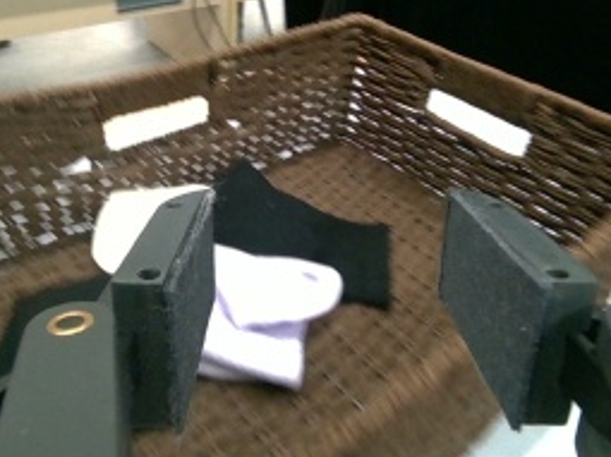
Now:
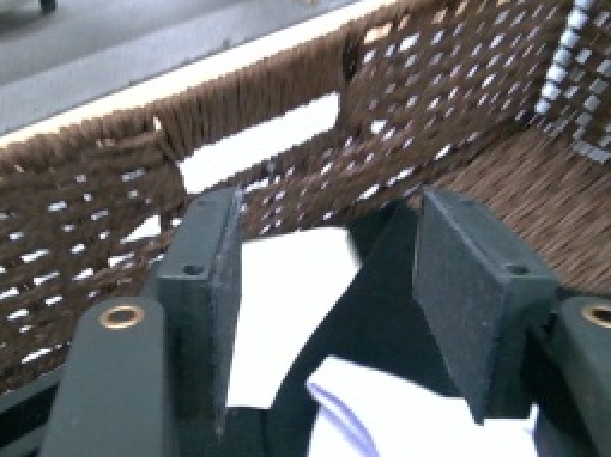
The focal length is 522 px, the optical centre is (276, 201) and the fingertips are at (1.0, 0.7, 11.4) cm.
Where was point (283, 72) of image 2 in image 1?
[170, 77]
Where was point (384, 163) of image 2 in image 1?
[240, 151]
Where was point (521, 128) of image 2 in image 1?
[341, 143]
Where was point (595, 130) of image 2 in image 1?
[378, 142]
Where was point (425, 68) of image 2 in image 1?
[262, 89]
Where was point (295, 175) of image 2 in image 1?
[179, 149]
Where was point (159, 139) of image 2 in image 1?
[93, 105]
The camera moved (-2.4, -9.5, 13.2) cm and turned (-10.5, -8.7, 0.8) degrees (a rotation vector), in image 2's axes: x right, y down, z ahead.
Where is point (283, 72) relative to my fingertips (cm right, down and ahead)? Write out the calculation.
Same point in image 1: (170, 77)
Lens distortion: small
Without the rotation = (170, 77) rotated by (10.5, 8.7, -0.8) degrees = (244, -25)
Disparity in y = -25 − 72 = -97 px
Pixels from centre = -25 − 201 = -226 px
Depth = (focal length × move down − pixels from centre × move ahead) ÷ disparity = (522 × (-9.5) − (-226) × 13.2) ÷ (-97) = (-4959 − (-2983.2)) ÷ (-97) = -1975.8 ÷ (-97) = 20.4 cm
Right of the camera = (x − centre x) × depth ÷ focal length = (283 − 276) × 20.4 ÷ 522 = 0.3 cm
Down from the camera = (y − centre y) × depth ÷ focal length = (72 − 201) × 20.4 ÷ 522 = -5.0 cm
Offset = (right, down, depth) − fingertips = (0.3, -5.0, 20.4) − (1.0, 0.7, 11.4) = (-0.7, -5.7, 9.0) cm
Would the fingertips close on that exact spot? no
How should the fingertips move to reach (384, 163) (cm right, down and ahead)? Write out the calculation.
Same point in image 1: (240, 151)
Lens distortion: small
Without the rotation = (240, 151) rotated by (10.5, 8.7, -0.8) degrees = (318, 51)
Disparity in y = 51 − 163 = -112 px
Pixels from centre = 51 − 201 = -150 px
Depth = (focal length × move down − pixels from centre × move ahead) ÷ disparity = (522 × (-9.5) − (-150) × 13.2) ÷ (-112) = (-4959 − (-1980)) ÷ (-112) = -2979 ÷ (-112) = 26.6 cm
Right of the camera = (x − centre x) × depth ÷ focal length = (384 − 276) × 26.6 ÷ 522 = 5.5 cm
Down from the camera = (y − centre y) × depth ÷ focal length = (163 − 201) × 26.6 ÷ 522 = -1.9 cm
Offset = (right, down, depth) − fingertips = (5.5, -1.9, 26.6) − (1.0, 0.7, 11.4) = (4.5, -2.6, 15.2) cm
Would the fingertips close on that exact spot? no
